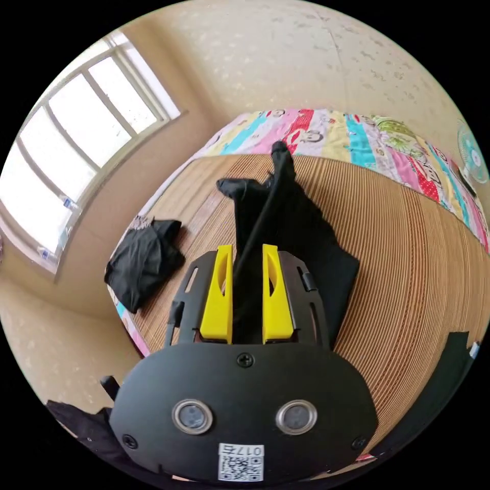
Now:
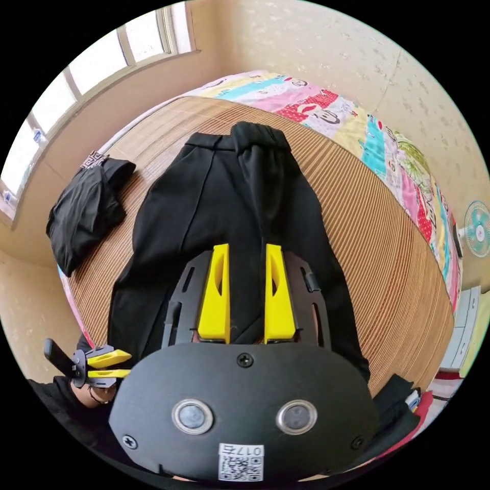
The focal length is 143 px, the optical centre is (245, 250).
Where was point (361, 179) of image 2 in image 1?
[355, 179]
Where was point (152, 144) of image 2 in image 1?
[188, 204]
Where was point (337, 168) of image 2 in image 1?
[333, 179]
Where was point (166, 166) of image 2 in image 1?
[206, 219]
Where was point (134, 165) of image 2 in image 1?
[180, 222]
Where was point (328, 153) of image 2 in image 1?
[323, 169]
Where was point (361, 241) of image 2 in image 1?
[371, 228]
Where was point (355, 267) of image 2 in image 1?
[373, 249]
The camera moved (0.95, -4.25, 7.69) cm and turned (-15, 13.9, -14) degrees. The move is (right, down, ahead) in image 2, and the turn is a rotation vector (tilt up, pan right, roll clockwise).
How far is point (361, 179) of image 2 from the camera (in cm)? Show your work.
Match in image 1: (355, 179)
Lens distortion: too large to triangulate
Depth ≈ 26.0 cm
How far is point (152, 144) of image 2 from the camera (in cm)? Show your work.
Match in image 1: (188, 204)
Lens distortion: too large to triangulate
Depth ≈ 29.2 cm
